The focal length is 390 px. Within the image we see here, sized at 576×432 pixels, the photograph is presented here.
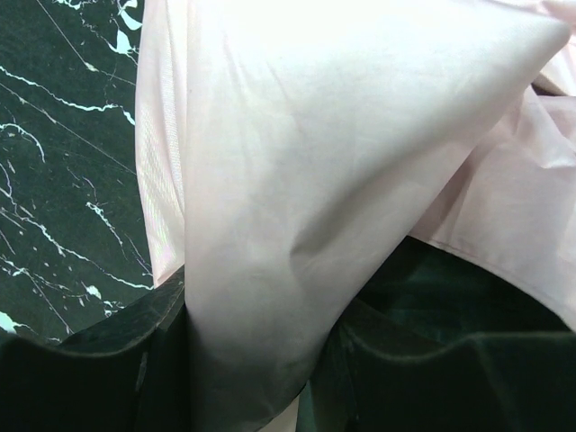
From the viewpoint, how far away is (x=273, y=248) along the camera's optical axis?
7.8 cm

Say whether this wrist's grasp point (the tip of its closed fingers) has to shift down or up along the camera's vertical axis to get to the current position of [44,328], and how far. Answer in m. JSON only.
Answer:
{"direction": "down", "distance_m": 0.045}

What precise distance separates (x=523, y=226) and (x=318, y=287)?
2.86 inches

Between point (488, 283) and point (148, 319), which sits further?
point (488, 283)

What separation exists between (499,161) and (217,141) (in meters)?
0.087

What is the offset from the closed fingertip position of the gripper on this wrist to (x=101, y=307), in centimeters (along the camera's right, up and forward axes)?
(-8.7, -3.0, 5.2)

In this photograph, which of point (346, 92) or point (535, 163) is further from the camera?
point (535, 163)

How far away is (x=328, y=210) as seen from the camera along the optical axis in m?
0.077

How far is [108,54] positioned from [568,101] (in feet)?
0.586

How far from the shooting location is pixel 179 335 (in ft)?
0.284

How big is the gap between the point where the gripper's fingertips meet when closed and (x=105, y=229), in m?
0.090

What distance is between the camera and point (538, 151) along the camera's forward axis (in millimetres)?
119

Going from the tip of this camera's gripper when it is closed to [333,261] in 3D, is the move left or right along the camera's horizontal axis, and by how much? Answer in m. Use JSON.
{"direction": "right", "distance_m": 0.023}

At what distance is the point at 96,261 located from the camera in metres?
0.195

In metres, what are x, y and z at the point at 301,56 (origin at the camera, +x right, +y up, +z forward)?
(0.002, 0.029, 0.072)

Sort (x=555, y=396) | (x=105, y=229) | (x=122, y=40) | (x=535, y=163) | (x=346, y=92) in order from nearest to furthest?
1. (x=555, y=396)
2. (x=346, y=92)
3. (x=535, y=163)
4. (x=122, y=40)
5. (x=105, y=229)

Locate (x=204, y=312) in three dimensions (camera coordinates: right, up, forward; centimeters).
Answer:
(-1.9, -2.2, 8.6)

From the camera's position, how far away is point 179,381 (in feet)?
0.285

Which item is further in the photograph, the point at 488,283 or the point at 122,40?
the point at 122,40

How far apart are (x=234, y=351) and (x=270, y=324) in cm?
1.2

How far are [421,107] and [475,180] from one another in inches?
2.23

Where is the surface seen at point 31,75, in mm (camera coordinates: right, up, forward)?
(-124, 68, 178)

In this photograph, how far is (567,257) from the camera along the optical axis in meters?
0.117

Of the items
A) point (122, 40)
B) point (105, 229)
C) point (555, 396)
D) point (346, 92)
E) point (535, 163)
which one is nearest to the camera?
point (555, 396)

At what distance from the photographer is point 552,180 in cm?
11.7

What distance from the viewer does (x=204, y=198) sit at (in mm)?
80
